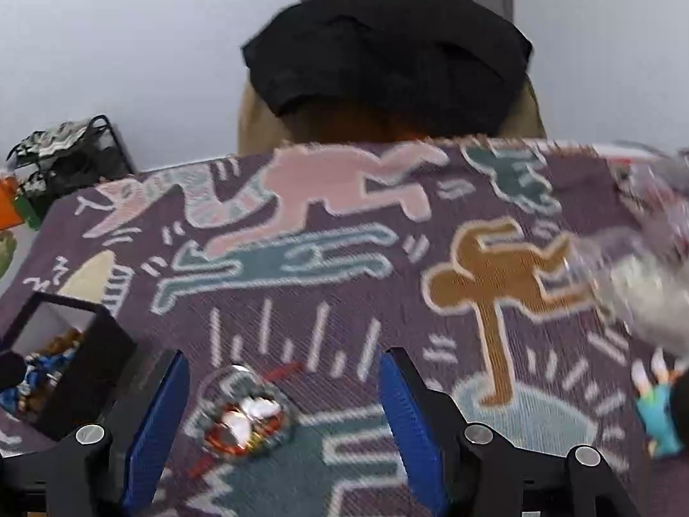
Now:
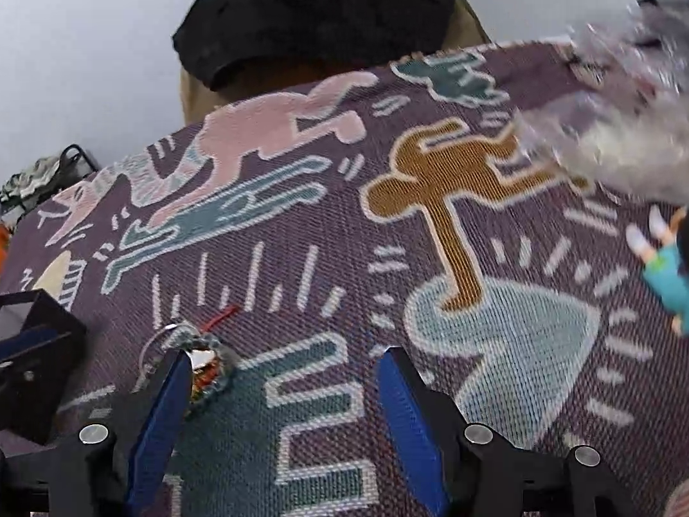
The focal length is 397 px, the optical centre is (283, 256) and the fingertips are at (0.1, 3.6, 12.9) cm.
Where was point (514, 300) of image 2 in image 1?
[536, 406]
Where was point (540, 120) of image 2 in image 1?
[585, 245]
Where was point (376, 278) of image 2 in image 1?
[429, 364]
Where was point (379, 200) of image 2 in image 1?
[438, 290]
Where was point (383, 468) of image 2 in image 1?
out of view
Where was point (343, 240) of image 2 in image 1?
[403, 321]
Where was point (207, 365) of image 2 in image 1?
[271, 416]
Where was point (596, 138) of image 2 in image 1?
[627, 270]
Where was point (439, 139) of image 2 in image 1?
[496, 239]
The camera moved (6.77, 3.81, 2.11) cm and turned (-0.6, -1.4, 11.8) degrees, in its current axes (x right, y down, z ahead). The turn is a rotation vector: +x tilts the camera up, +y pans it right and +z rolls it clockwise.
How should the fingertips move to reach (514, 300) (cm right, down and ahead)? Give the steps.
Same point in image 1: (536, 406)
Lens distortion: too large to triangulate
Estimated depth ≈ 19.3 cm
Right of the camera ≈ 12.9 cm
Down from the camera ≈ 2.5 cm
Offset = (right, down, depth) - fingertips = (12.9, 2.5, 19.3) - (0.1, 3.6, 12.9) = (12.8, -1.1, 6.4) cm
Between the fingers? no
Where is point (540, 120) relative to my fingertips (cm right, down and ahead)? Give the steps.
Same point in image 1: (585, 245)
Lens distortion: too large to triangulate
Estimated depth ≈ 23.6 cm
Right of the camera ≈ 19.0 cm
Down from the camera ≈ -10.0 cm
Offset = (right, down, depth) - fingertips = (19.0, -10.0, 23.6) - (0.1, 3.6, 12.9) = (18.9, -13.6, 10.7) cm
Between the fingers? no
